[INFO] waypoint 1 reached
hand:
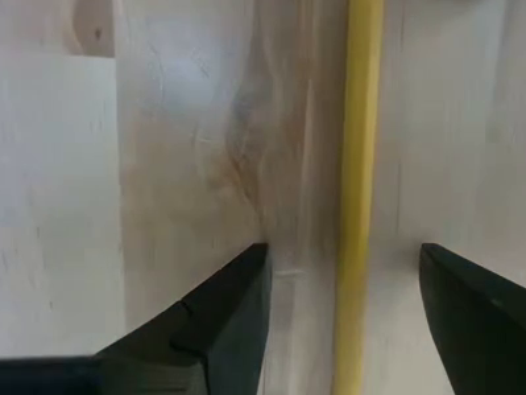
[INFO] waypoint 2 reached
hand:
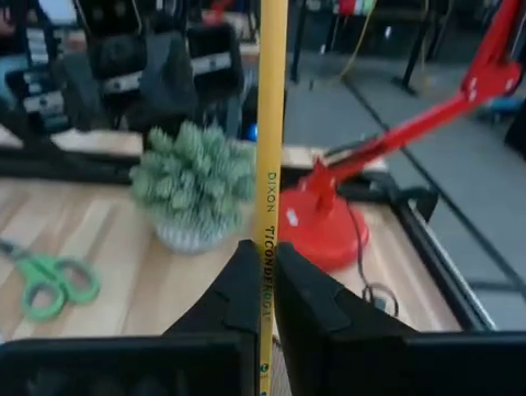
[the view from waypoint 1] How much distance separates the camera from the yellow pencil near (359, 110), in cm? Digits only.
9.6
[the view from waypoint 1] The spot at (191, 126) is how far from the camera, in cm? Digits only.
10.4
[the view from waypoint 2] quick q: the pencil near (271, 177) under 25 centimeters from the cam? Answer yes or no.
yes
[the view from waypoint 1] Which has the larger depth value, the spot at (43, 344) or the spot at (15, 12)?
spot at (43, 344)
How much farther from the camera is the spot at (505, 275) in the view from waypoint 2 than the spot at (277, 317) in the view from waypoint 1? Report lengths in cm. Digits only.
163.6
